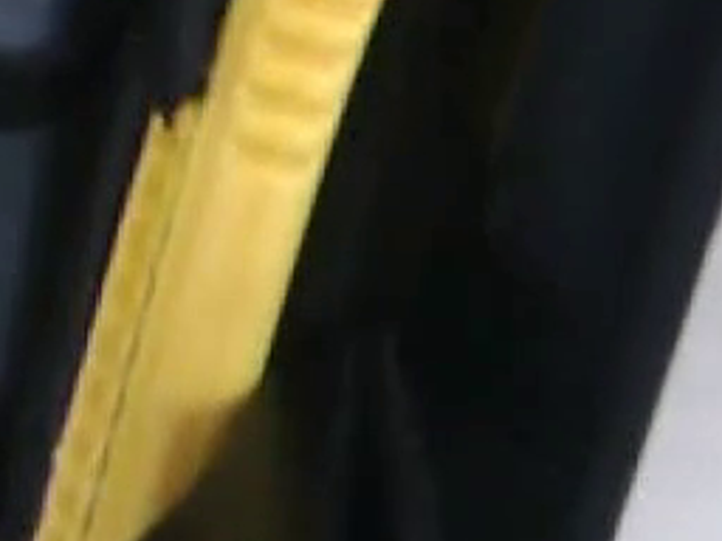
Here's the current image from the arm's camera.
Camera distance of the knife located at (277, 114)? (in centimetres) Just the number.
9.6
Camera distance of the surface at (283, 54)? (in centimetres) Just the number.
9.5
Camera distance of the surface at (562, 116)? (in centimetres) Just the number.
10.8
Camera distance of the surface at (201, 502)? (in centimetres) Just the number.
8.7
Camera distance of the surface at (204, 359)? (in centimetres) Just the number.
10.1
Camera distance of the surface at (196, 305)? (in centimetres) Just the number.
10.0
